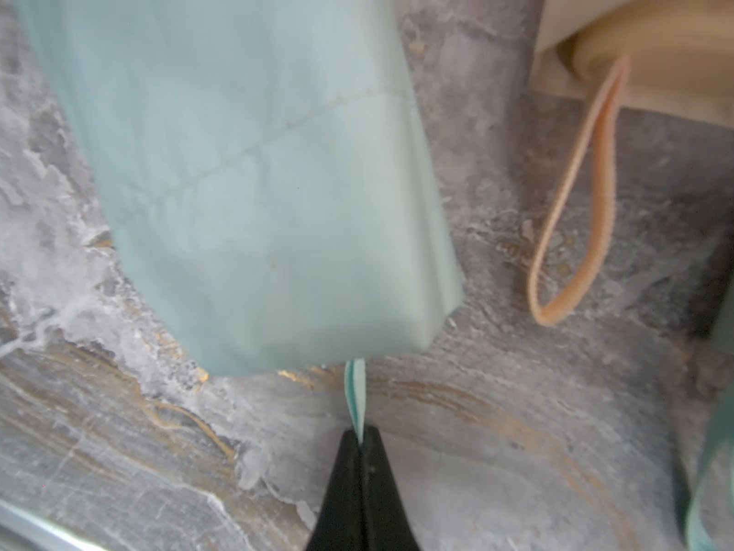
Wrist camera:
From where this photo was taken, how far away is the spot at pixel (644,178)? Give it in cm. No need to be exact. 8 centimetres
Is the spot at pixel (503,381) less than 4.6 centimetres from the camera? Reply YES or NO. NO
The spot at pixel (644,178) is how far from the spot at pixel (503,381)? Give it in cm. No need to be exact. 6 centimetres
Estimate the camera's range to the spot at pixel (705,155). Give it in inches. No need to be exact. 3 inches
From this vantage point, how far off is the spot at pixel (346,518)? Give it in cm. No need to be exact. 6 centimetres
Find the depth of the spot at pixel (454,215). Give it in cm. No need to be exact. 9 centimetres
